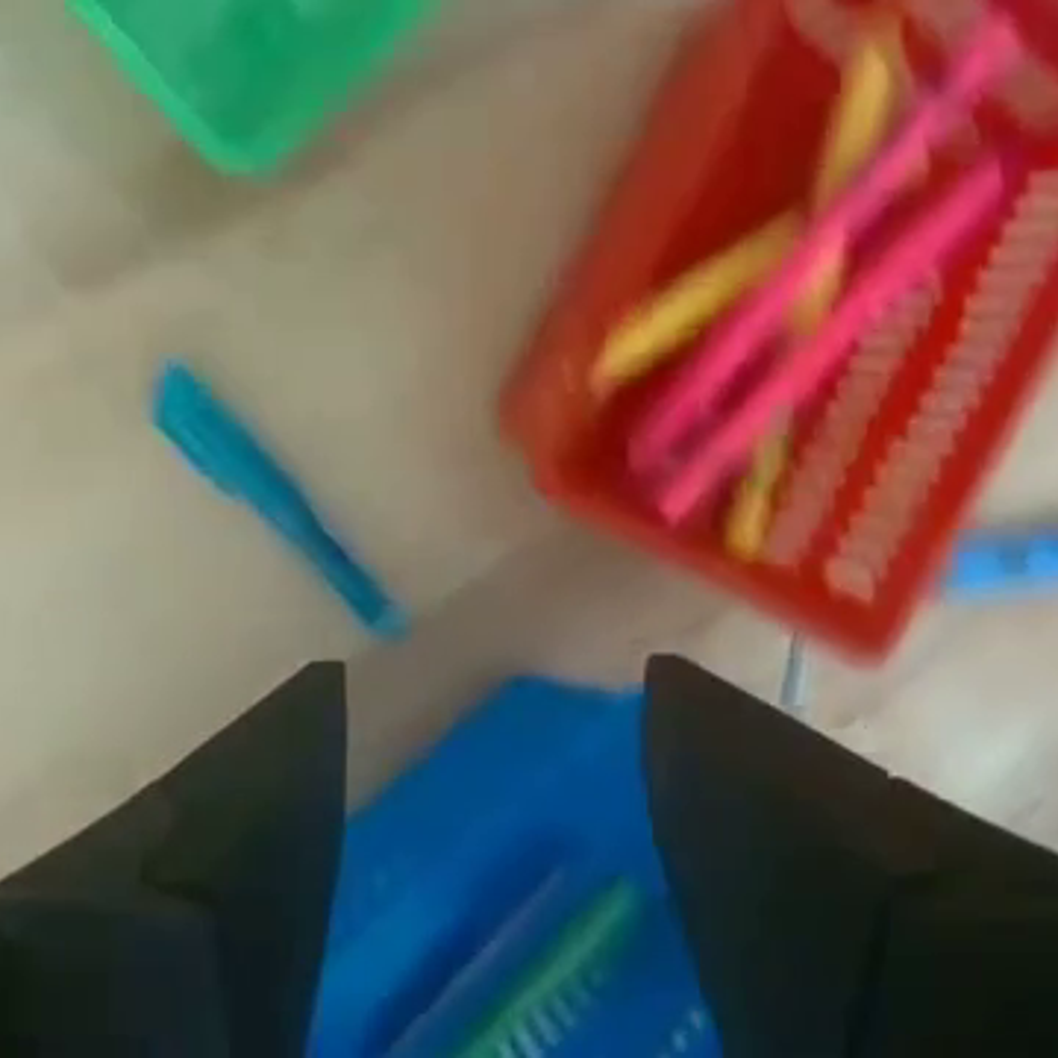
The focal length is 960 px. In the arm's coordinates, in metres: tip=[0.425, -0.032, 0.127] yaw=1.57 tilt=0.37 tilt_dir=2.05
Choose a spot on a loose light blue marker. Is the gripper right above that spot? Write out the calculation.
Loose light blue marker: pixel (254, 477)
Spot straight below the gripper: (271, 513)
Offset right in the picture ≈ -0.004 m
Offset up in the picture ≈ 0.010 m
Picture right, in the arm's axes = (cos(yaw), sin(yaw)) = (cos(1.57), sin(1.57)) = (0.001, 1.000)
Picture up, in the arm's axes = (-sin(yaw), cos(yaw)) = (-1.000, 0.001)
Move = offset right * picture right + offset up * picture up = -0.004 * (0.001, 1.000) + 0.010 * (-1.000, 0.001) = (-0.010, -0.004) m
New position = tip + move = (0.425, -0.032) + (-0.010, -0.004) = (0.415, -0.036) m
Distance to move = sqrt((-0.010)^2 + (-0.004)^2) = 0.011 m
Lined up (within 0.02 m)? 0.011 < 0.02, so yes
